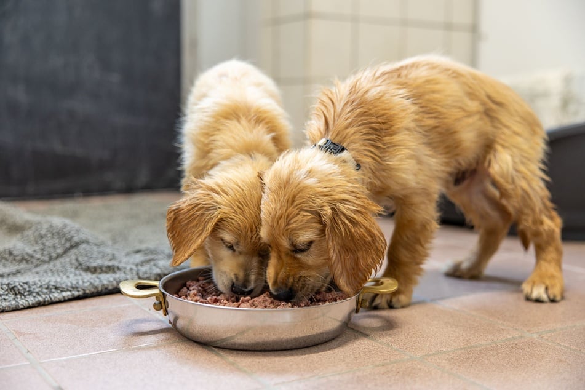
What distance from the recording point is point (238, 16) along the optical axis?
627 centimetres

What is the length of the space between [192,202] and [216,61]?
4.20 metres

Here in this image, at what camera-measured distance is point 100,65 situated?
5879 millimetres

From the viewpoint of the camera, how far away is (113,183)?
6133 mm

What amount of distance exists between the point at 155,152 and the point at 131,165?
0.27m

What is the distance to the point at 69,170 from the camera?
19.3ft

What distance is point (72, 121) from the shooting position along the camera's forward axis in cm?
583

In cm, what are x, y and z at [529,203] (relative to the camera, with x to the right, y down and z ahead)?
(107, 4, 281)

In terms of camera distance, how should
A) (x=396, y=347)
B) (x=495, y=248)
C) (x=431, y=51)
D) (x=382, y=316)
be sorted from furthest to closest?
(x=431, y=51) → (x=495, y=248) → (x=382, y=316) → (x=396, y=347)

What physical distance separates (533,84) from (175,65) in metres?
3.42

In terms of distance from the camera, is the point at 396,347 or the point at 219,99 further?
the point at 219,99

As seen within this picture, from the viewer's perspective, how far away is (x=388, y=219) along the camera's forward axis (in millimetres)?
5090

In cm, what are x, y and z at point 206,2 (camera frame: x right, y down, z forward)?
(-85, -192, 620)

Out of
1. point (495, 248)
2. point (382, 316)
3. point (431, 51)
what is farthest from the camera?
point (431, 51)

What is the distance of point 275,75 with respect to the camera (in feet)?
18.6

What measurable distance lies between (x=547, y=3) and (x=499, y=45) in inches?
21.0

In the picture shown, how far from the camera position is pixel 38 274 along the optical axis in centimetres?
288

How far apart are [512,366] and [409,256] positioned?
0.74 meters

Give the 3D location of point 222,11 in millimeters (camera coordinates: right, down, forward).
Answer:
(-701, -1828, 6227)

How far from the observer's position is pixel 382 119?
2469mm

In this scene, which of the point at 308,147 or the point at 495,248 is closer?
the point at 308,147

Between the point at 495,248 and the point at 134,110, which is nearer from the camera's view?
the point at 495,248

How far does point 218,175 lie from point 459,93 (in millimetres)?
1132
